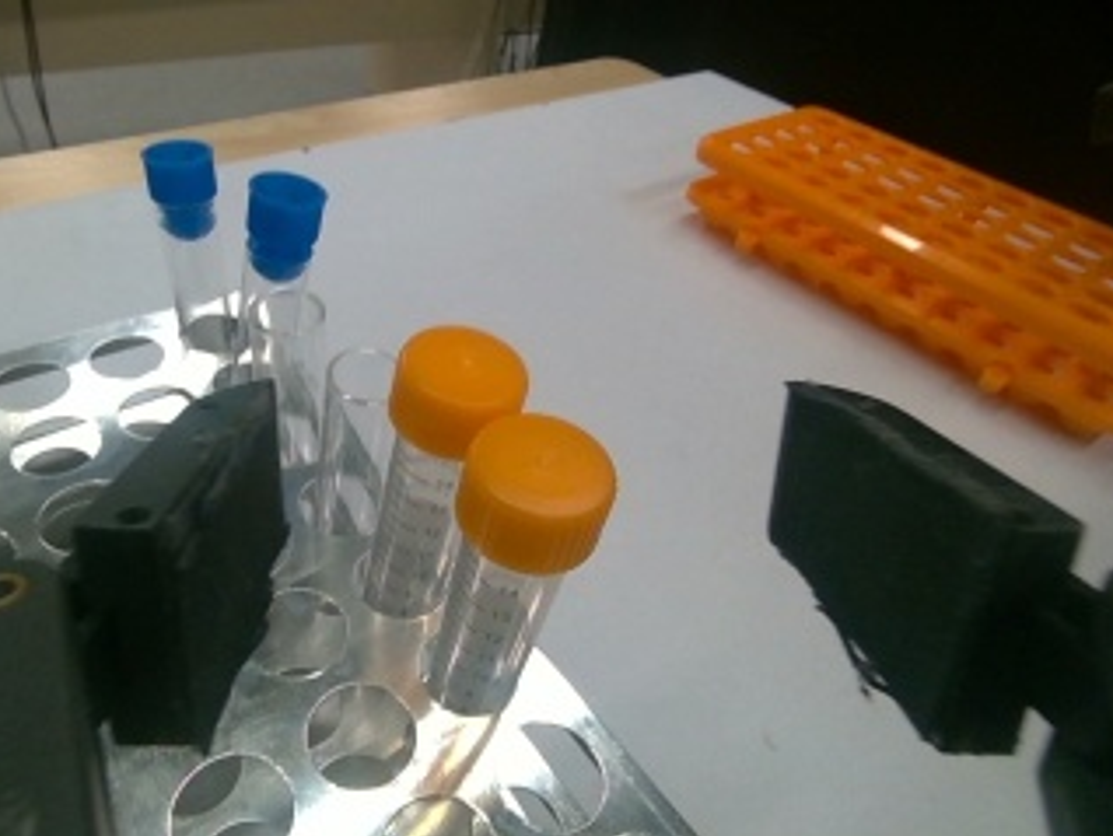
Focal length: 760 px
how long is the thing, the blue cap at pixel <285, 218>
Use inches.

1 inch.

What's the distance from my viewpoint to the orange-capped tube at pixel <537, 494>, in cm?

It's about 10 centimeters away.

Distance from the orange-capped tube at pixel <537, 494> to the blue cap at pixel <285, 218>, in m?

Around 0.09 meters, point to point.

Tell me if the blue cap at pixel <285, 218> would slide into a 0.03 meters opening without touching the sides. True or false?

True

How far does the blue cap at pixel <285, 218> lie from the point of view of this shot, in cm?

15 centimeters.

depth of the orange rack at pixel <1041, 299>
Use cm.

32 centimeters from the camera.

